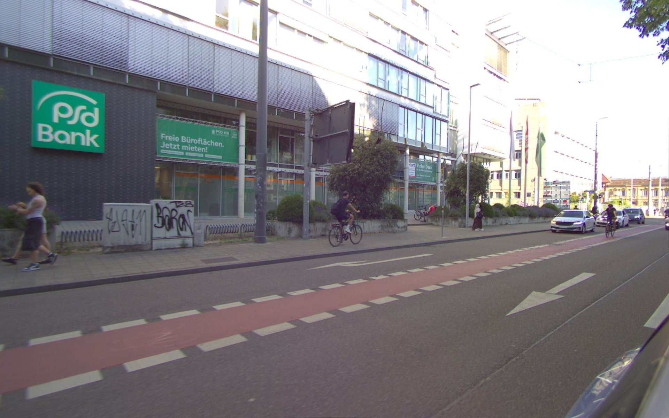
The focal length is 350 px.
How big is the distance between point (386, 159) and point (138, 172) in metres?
12.0

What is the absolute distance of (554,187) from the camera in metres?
38.3

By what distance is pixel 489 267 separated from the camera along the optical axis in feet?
28.0

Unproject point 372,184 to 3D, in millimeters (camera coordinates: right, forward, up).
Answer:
(2103, 17034, 960)

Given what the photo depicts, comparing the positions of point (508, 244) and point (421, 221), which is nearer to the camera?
point (508, 244)

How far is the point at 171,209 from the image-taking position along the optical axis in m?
10.1

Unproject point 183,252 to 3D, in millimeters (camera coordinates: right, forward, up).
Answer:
(-4021, 9520, -1268)

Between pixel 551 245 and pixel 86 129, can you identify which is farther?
pixel 86 129

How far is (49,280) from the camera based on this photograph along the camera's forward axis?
21.5 ft

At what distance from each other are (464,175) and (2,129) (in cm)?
2421

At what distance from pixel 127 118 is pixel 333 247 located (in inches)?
480

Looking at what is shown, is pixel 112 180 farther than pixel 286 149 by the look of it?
No

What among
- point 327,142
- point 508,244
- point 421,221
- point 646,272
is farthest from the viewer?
point 421,221

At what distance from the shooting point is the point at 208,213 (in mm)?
20907

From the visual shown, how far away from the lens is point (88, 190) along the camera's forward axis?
15.6 metres

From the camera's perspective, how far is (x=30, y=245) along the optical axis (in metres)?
7.15

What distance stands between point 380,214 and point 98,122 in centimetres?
1360

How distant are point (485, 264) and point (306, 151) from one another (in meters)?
7.37

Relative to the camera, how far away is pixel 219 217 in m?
19.3

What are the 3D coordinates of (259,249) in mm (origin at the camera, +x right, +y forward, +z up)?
(-2176, 10638, -1308)

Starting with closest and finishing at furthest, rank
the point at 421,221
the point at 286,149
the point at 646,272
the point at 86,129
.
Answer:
the point at 646,272
the point at 86,129
the point at 421,221
the point at 286,149

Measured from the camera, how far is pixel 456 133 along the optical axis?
1557 inches

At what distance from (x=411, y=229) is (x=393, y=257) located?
8.19 m
